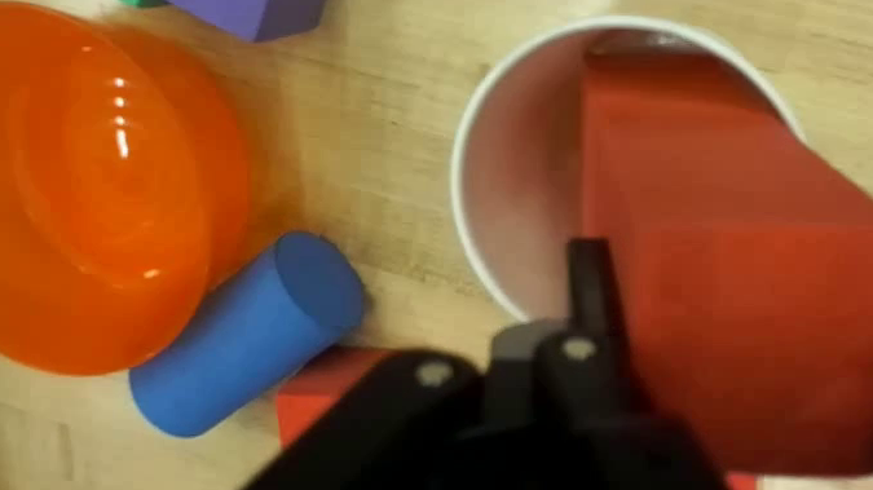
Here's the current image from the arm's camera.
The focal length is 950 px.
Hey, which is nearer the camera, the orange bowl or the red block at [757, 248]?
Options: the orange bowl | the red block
the red block
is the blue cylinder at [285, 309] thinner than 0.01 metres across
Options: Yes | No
No
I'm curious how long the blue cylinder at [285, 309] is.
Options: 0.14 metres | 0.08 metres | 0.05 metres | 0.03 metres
0.08 metres
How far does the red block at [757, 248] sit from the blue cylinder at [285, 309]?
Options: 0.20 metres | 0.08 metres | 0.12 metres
0.20 metres
